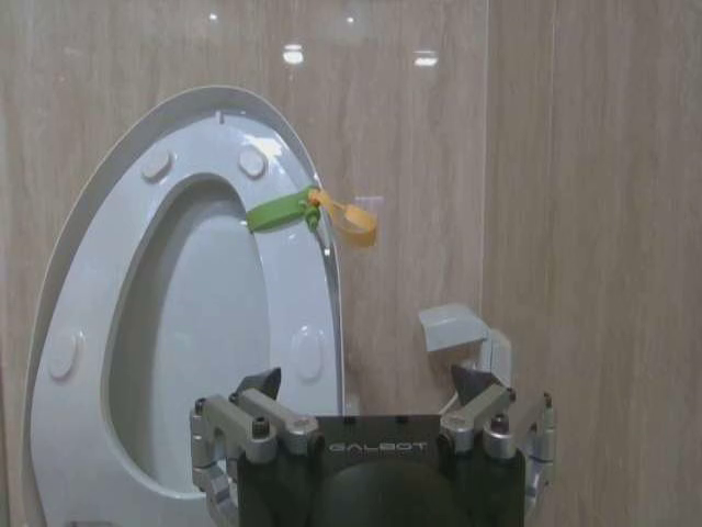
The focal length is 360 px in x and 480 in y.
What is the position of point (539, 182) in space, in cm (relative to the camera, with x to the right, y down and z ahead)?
(29.2, -10.0, 55.0)

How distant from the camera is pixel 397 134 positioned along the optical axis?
29.95 inches

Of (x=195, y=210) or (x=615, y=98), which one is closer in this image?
(x=615, y=98)

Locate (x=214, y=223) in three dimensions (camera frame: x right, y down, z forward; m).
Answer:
(-0.194, -0.047, 0.498)

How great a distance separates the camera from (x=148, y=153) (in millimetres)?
481

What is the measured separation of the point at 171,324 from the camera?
0.49 m

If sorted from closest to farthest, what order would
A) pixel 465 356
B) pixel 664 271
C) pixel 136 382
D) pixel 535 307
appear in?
pixel 664 271, pixel 136 382, pixel 535 307, pixel 465 356

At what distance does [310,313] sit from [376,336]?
381 millimetres

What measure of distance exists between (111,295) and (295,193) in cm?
24.8

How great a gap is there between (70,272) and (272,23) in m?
0.52

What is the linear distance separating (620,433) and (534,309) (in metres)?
0.20

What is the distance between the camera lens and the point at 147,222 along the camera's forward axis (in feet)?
1.51

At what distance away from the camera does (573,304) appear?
462 mm

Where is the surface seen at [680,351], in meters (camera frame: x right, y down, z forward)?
(0.291, 0.056, 0.309)

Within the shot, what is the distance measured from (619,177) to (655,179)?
0.152 feet

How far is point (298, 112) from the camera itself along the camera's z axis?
755 mm

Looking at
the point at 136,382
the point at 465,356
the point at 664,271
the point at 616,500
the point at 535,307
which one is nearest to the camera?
the point at 664,271

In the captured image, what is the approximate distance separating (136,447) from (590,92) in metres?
0.67

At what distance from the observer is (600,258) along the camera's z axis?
411 mm

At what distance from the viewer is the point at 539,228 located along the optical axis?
549 millimetres

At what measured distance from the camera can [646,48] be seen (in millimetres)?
352

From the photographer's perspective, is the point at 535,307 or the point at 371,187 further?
the point at 371,187

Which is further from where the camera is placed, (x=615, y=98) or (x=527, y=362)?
(x=527, y=362)
